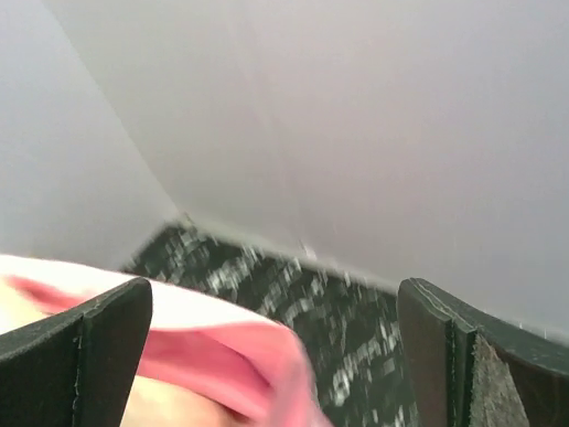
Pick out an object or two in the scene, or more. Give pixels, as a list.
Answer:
- pillowcase (242, 365)

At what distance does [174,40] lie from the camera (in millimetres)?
630

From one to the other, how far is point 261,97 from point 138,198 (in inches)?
18.47

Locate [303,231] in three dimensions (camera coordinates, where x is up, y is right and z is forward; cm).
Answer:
(-3.1, 3.4, 75.2)

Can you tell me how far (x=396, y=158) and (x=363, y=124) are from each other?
58mm

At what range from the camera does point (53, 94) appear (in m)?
0.782

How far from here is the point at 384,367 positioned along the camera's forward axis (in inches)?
23.30

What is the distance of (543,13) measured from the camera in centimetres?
34.7

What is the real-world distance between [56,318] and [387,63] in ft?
1.406

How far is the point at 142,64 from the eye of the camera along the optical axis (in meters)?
0.713

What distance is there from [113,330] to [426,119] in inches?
16.85

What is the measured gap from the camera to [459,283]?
1.969 ft

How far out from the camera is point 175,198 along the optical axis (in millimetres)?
977

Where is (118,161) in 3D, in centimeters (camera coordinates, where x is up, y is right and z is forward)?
(10.5, -33.7, 89.8)

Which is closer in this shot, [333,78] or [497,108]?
[497,108]

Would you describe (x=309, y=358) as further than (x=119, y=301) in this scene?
Yes

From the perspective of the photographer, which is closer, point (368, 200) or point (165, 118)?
point (368, 200)

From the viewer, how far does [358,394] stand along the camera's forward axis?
1.885ft
